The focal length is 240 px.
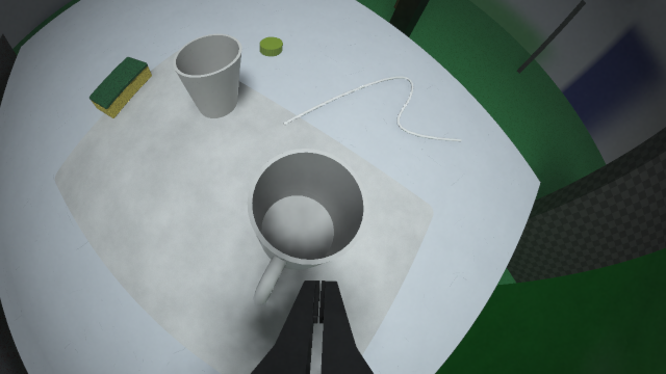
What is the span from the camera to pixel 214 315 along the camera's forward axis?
7.43 inches

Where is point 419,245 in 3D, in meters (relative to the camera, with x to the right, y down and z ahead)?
(0.098, 0.067, 0.259)

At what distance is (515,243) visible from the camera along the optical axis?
29.5cm

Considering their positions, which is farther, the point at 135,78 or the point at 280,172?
the point at 135,78

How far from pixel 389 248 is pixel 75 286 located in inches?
14.66

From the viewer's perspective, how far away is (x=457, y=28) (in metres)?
1.996

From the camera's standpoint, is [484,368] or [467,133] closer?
[467,133]

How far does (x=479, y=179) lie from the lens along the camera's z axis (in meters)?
0.320

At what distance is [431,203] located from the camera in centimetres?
28.4

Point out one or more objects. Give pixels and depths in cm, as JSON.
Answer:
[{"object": "cap", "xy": [271, 46], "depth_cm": 31.0}, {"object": "cup", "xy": [214, 85], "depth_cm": 20.6}, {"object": "sponge", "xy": [120, 86], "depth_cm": 21.8}]

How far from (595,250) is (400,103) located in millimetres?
1070

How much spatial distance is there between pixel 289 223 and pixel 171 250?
12.6cm

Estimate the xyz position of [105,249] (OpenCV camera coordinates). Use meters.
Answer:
(-0.247, 0.068, 0.177)

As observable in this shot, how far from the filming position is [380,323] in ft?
0.717

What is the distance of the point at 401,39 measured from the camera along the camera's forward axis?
41.3 centimetres

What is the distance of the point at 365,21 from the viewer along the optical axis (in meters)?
0.414

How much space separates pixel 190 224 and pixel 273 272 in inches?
5.05

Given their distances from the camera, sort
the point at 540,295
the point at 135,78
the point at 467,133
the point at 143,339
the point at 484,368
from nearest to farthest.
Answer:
the point at 143,339 < the point at 135,78 < the point at 467,133 < the point at 484,368 < the point at 540,295
